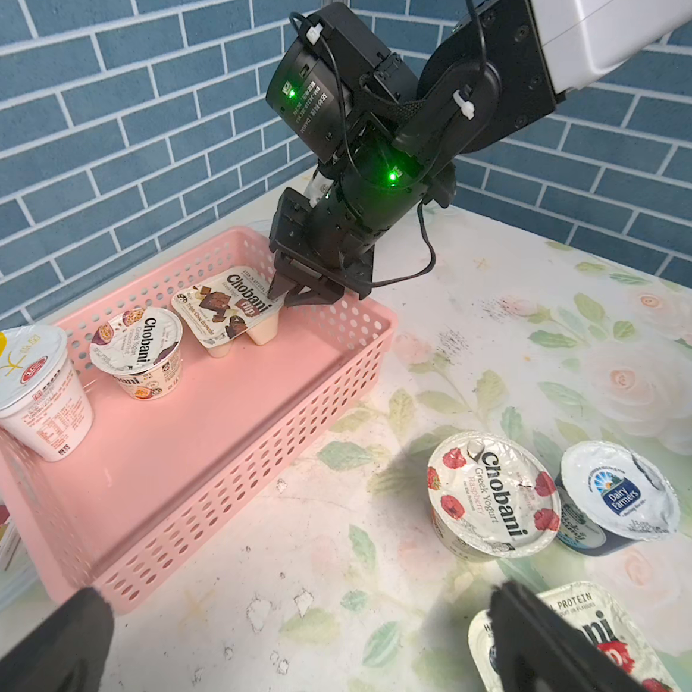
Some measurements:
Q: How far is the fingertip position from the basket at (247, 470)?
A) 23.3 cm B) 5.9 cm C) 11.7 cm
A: A) 23.3 cm
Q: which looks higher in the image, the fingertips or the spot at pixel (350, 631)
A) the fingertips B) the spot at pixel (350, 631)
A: A) the fingertips
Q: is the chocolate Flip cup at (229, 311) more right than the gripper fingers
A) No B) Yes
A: A) No
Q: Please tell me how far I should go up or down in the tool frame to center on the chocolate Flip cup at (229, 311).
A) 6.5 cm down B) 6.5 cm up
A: A) 6.5 cm down
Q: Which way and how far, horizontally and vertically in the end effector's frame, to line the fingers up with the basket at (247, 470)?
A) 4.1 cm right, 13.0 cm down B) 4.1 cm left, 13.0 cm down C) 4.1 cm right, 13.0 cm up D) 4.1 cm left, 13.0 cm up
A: B) 4.1 cm left, 13.0 cm down
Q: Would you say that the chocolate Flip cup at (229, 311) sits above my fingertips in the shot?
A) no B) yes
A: B) yes
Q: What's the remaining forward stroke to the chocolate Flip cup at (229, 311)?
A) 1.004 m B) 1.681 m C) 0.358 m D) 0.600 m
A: C) 0.358 m
